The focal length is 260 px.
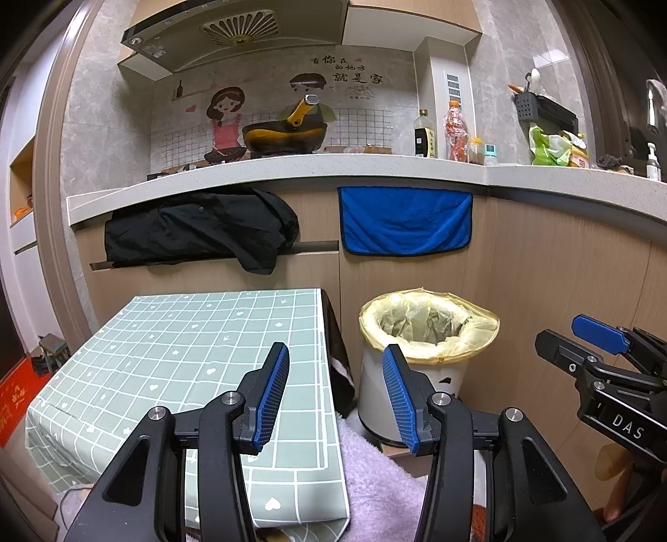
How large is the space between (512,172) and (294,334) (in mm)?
597

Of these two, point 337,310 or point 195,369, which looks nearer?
point 195,369

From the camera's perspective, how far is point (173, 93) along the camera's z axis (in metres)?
0.86

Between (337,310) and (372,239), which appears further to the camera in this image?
(337,310)

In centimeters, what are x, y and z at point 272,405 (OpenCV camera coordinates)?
(-2.2, 4.5, 8.3)

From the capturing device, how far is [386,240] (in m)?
0.62

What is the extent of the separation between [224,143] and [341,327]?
991 millimetres

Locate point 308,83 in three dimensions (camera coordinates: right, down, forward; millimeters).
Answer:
(-121, -919, 923)

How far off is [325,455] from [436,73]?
1.28 m

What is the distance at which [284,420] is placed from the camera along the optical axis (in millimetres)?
278

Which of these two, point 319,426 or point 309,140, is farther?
point 309,140

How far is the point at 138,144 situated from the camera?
2.767 feet

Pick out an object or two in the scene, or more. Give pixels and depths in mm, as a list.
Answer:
- checkered table (200,367): 365 mm

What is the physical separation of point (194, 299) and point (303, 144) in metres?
0.58

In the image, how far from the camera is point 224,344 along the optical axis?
430 mm

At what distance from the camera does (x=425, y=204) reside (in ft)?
1.95

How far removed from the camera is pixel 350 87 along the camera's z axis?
94.0 centimetres

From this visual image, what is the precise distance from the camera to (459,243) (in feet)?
2.08
